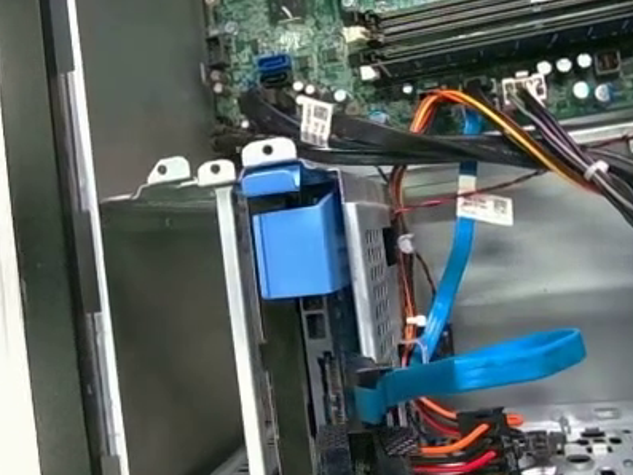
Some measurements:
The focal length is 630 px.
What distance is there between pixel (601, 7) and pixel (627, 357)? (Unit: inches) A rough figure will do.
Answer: 7 inches
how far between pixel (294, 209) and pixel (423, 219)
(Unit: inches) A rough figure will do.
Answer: 6 inches
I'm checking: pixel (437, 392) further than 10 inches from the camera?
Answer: no
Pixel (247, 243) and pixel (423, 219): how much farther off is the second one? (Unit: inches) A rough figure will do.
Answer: 5 inches
